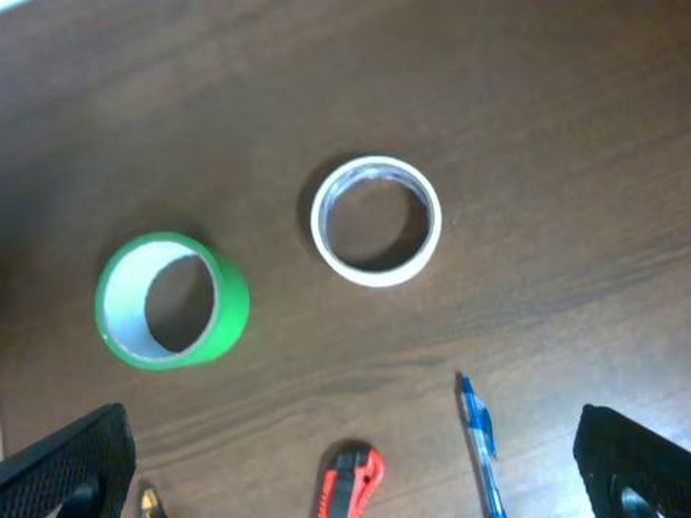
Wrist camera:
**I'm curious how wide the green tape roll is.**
Something like 9.9 cm.

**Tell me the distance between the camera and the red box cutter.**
Approximately 31.2 cm.

